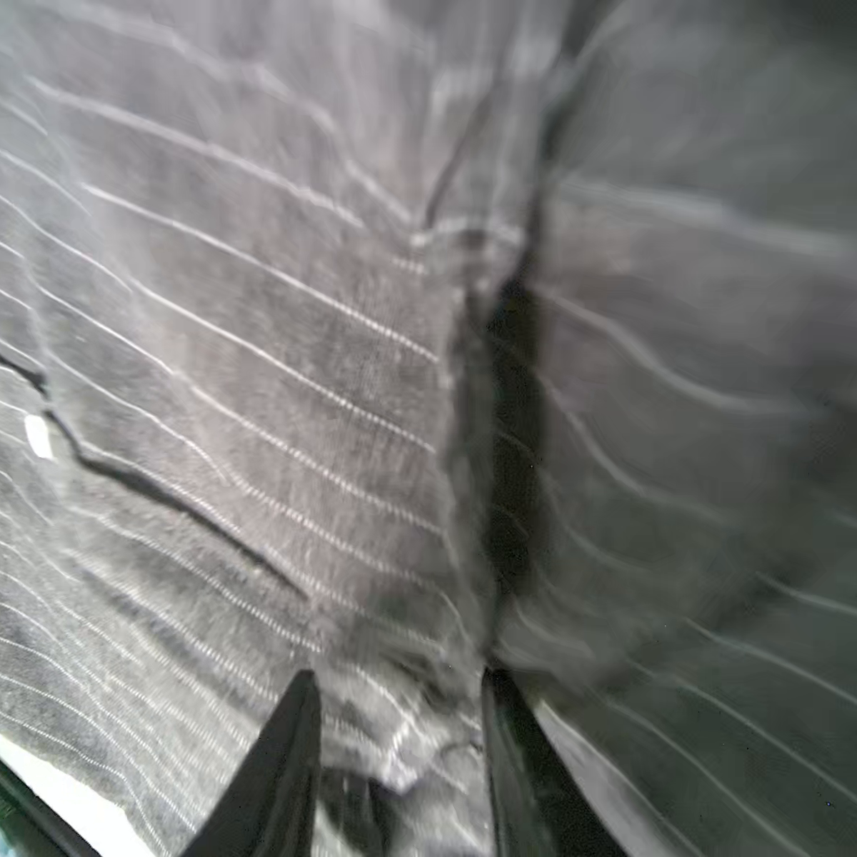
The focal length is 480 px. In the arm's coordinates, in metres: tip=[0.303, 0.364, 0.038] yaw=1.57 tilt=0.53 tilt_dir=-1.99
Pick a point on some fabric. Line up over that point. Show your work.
Fabric: at (166, 198)
Spot straight below the gripper: (404, 674)
Error right in the image ≈ -0.033 m
Error up in the image ≈ 0.086 m
Image right, in the arm's axes = (cos(yaw), sin(yaw)) = (cos(1.57), sin(1.57)) = (0.001, 1.000)
Image up, in the arm's axes = (-sin(yaw), cos(yaw)) = (-1.000, 0.001)
Move = error right × image right + error up × image up = -0.033 × (0.001, 1.000) + 0.086 × (-1.000, 0.001) = (-0.086, -0.033) m
Target = tip + move = (0.303, 0.364) + (-0.086, -0.033) = (0.217, 0.331) m
Distance to move = √((-0.086)² + (-0.033)²) = 0.092 m
Lined up before moving (within 0.02 m)? 0.092 ≥ 0.02, so no
